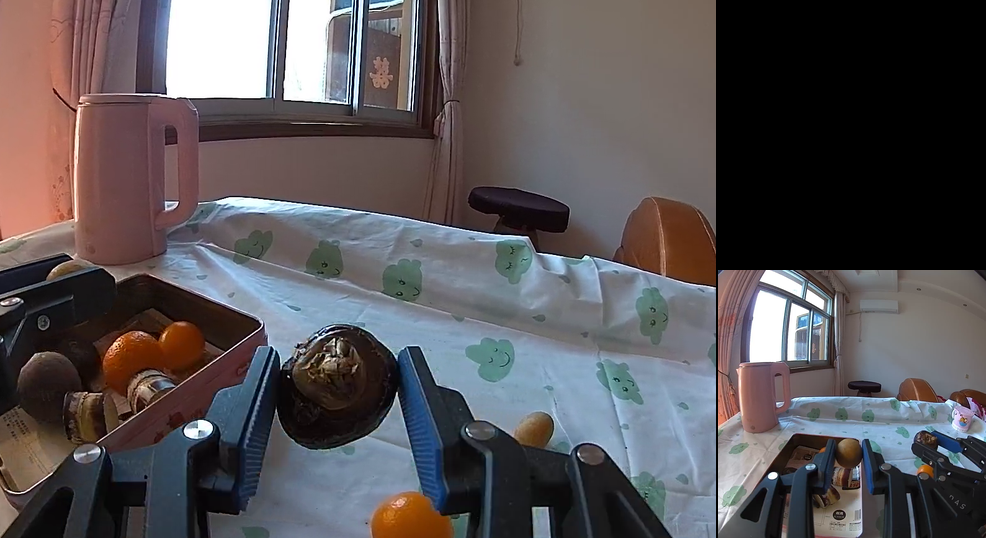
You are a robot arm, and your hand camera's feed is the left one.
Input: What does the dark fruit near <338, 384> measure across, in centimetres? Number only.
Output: 3.4
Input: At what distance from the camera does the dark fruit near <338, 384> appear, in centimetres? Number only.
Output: 10.2
